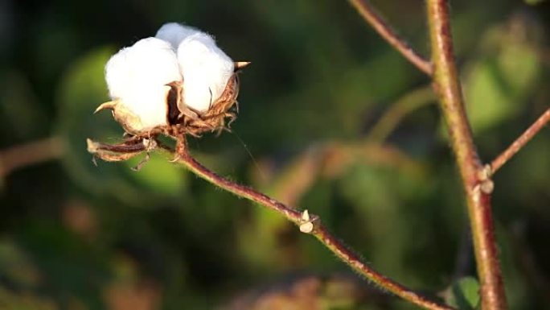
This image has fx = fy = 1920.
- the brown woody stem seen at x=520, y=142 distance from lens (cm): 85.1
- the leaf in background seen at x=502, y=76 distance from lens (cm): 113.7
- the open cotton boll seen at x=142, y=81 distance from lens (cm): 79.2
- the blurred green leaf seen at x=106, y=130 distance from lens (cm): 115.3
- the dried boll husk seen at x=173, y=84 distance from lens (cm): 79.5
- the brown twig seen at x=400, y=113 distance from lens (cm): 114.8
